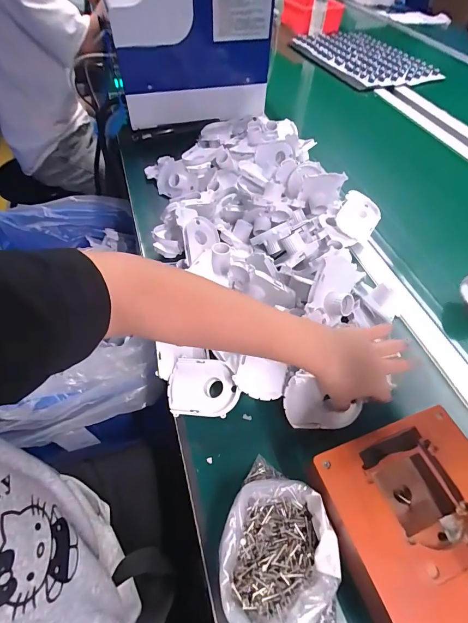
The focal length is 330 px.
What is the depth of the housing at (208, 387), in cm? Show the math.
Edges: (167, 393), (241, 393)
Actual size ≈ 8.9 cm
Apparent size = 241 - 167 = 74 px
Depth = focal length · actual size / apparent size = 330 · 8.9 / 74 = 39.7 cm
